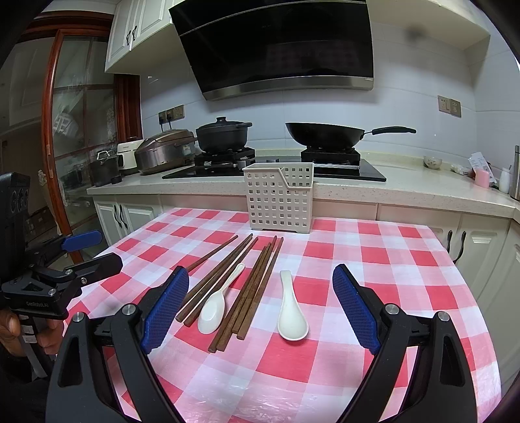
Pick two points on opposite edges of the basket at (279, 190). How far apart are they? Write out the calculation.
Actual span ~ 14.4 cm
Edges: (247, 197), (312, 197)
Span in the image = 312 - 247 = 65 px
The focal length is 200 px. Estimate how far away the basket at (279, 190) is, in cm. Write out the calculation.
Distance from the camera = focal length * actual span / span in the image = 200 * 14.4 / 65 = 44.3 cm
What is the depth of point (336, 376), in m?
0.144
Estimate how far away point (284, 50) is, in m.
0.679
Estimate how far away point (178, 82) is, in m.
1.081
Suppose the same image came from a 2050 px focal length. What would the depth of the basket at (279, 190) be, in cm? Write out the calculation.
Distance from the camera = focal length * actual span / span in the image = 2050 * 14.4 / 65 = 454.2 cm
